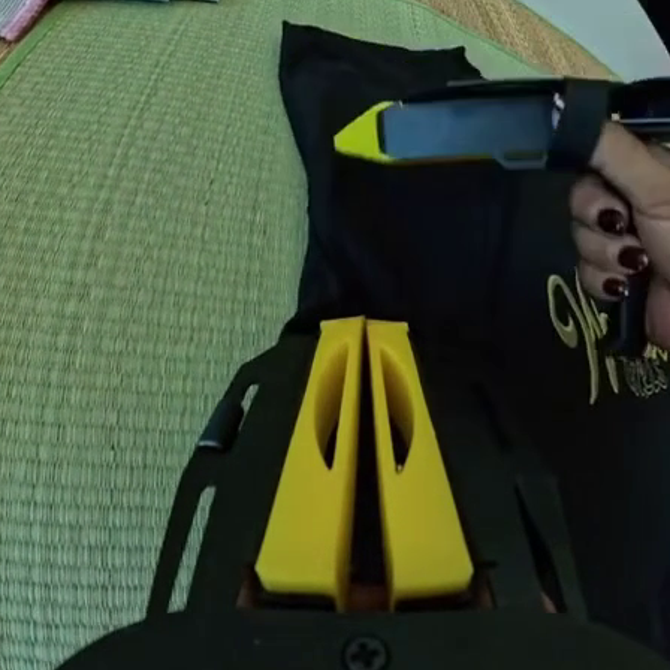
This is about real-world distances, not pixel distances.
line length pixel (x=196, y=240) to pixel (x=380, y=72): 242 millimetres.
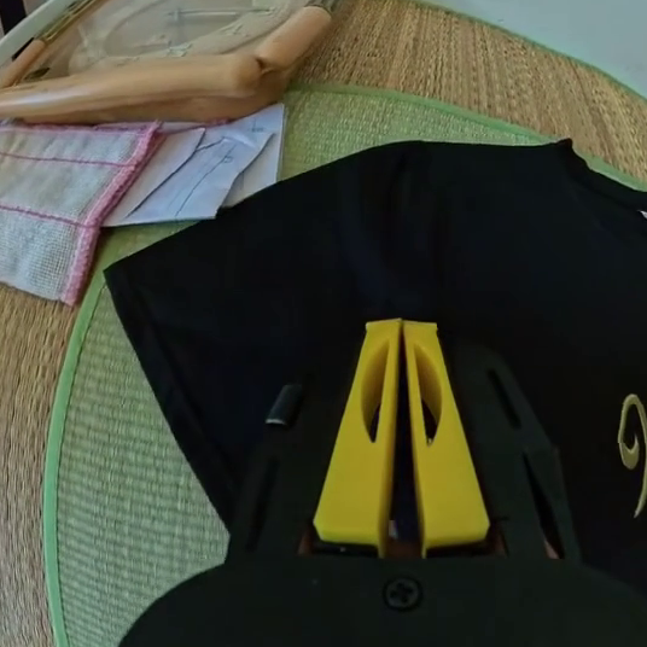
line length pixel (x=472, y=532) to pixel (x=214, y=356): 195 millimetres.
